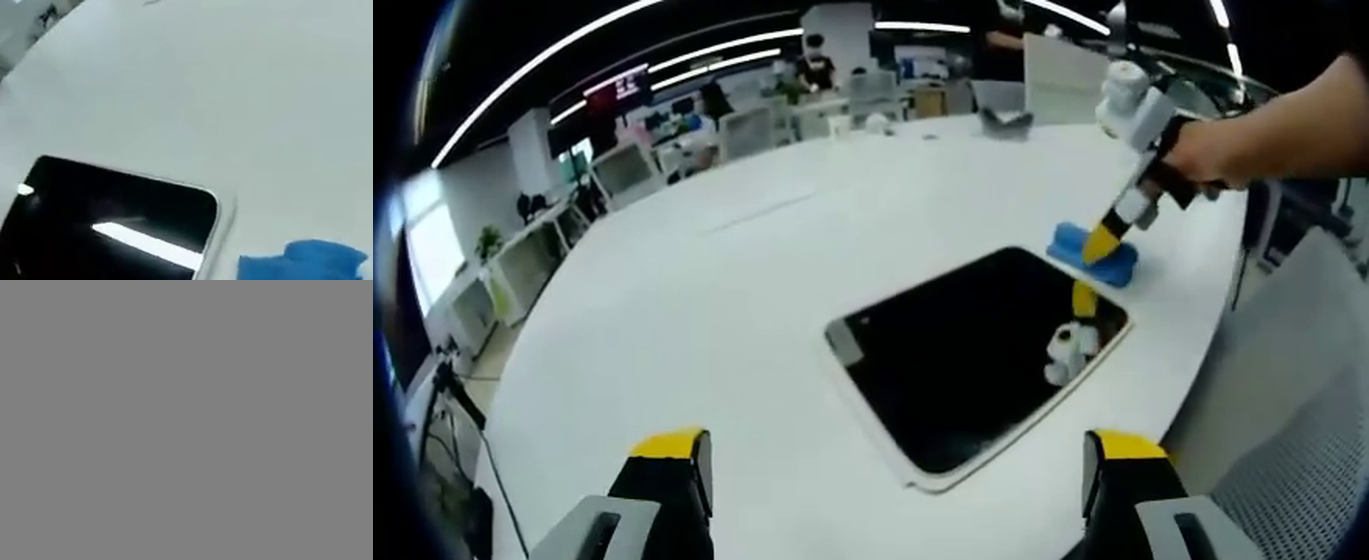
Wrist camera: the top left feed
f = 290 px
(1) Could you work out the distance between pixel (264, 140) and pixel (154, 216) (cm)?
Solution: 8.5 cm
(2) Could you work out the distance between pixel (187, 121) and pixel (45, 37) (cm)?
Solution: 72.9 cm
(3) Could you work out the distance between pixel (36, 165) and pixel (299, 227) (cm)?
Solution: 26.2 cm
